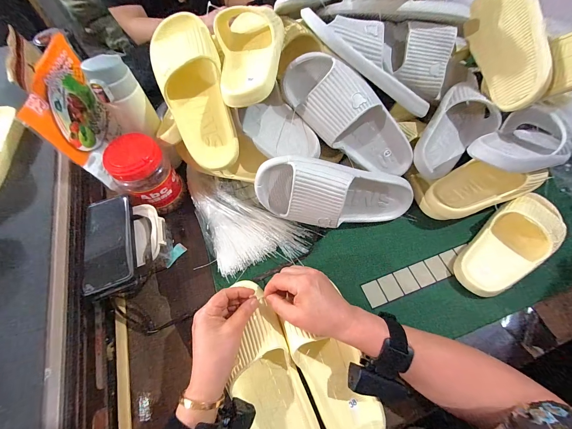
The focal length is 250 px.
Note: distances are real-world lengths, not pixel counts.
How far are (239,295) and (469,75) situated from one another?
2.176 ft

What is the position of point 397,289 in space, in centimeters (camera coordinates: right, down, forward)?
(18.9, 12.6, 42.7)

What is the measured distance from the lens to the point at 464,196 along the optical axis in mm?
459

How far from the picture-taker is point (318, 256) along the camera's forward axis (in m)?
0.46

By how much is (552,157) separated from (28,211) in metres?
0.83

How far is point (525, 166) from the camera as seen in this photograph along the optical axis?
0.38 metres

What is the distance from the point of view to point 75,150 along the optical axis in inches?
15.52

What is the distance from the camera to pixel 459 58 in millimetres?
575

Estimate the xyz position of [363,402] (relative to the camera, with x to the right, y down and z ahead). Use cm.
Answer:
(10.5, 25.4, 34.2)

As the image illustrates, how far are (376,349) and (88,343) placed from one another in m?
0.39

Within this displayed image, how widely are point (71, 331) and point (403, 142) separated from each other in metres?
0.58

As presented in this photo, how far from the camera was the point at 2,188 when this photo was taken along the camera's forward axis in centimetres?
40.9

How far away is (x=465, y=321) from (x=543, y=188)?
303 millimetres

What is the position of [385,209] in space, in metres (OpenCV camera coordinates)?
(0.183, -0.010, 0.467)

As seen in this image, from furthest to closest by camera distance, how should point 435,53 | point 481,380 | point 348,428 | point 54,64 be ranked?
point 435,53
point 54,64
point 348,428
point 481,380

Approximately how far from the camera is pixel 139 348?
39.7 centimetres

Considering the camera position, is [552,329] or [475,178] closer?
[552,329]

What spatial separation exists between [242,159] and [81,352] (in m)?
0.37

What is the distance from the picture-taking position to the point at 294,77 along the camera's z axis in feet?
1.37

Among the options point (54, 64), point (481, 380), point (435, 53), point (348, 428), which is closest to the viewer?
point (481, 380)

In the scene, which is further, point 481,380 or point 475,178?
point 475,178

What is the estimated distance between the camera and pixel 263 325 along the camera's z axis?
354 mm

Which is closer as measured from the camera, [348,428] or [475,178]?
[348,428]
